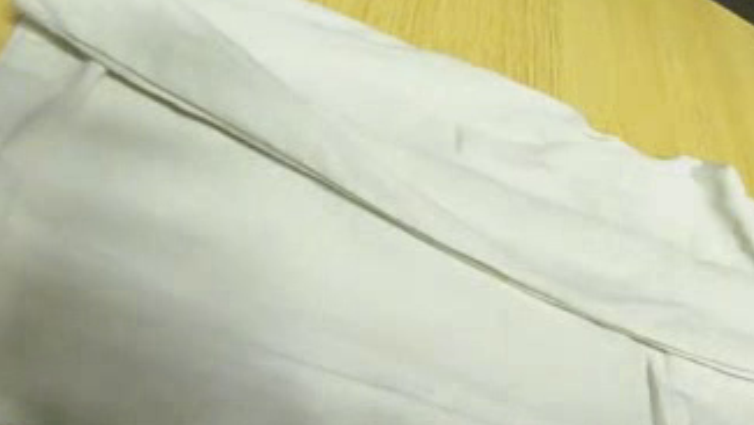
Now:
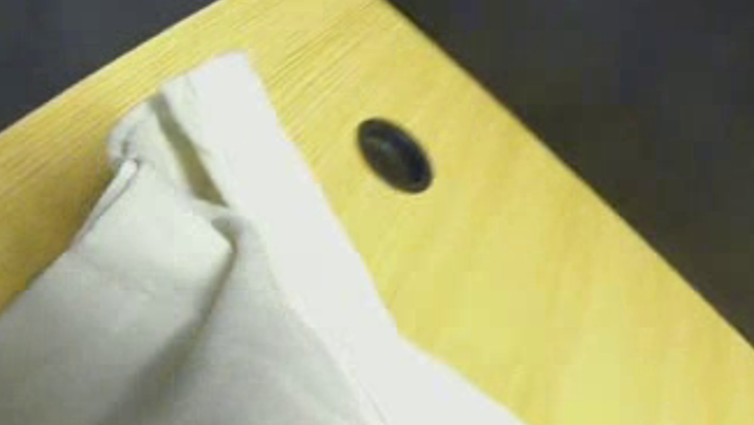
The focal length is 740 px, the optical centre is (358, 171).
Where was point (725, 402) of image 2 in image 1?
[734, 75]
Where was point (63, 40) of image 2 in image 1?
out of view
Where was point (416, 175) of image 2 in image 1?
out of view
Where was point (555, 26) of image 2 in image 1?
out of view
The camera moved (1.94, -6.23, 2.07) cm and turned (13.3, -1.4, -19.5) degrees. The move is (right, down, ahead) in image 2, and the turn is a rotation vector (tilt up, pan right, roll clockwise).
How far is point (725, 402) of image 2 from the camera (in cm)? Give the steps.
Same point in image 1: (734, 75)
Lens distortion: too large to triangulate
Estimated depth ≈ 50.2 cm
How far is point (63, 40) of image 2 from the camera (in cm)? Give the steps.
Same point in image 1: out of view, so can't triangulate
Estimated depth ≈ 46.6 cm
